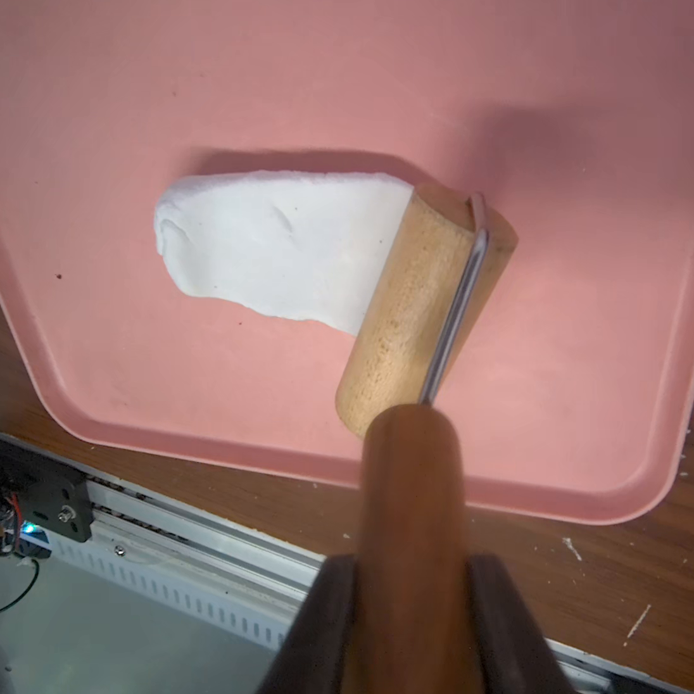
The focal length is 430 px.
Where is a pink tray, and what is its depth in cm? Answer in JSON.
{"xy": [561, 83], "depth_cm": 16.0}
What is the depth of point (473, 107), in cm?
17.0
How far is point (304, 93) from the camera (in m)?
0.184
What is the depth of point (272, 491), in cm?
28.2
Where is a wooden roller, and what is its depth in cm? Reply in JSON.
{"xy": [418, 283], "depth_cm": 12.9}
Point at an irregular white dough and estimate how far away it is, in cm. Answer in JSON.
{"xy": [274, 241], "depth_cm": 20.2}
